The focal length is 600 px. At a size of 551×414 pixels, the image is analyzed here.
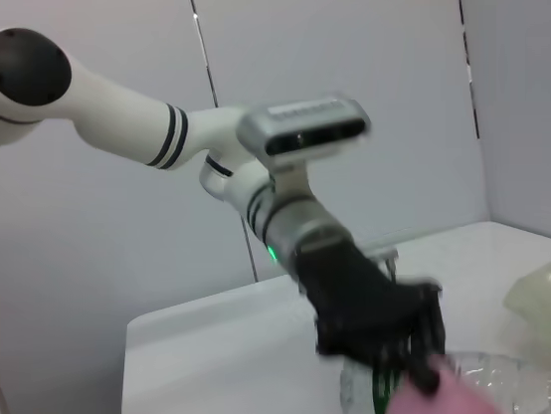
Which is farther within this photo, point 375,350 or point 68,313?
point 68,313

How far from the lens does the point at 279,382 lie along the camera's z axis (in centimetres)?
59.7

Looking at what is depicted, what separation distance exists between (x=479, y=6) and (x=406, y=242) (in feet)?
1.21

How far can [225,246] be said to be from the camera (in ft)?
3.00

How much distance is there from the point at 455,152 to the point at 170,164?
0.56 meters

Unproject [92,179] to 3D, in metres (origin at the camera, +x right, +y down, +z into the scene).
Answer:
(-0.256, -0.038, 0.860)

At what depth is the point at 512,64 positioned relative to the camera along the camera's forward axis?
83.0cm

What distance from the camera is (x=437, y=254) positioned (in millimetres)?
882

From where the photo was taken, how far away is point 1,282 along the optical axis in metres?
0.86

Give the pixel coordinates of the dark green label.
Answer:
(380, 395)

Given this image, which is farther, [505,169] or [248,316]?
[505,169]

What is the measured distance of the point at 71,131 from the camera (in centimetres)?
84.4

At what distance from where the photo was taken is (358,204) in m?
0.96

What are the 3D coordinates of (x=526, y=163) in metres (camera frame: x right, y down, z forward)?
(0.358, -0.062, 0.855)

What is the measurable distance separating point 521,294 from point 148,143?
39.2cm

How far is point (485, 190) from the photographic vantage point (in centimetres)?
98.6

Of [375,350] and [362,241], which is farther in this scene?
[362,241]
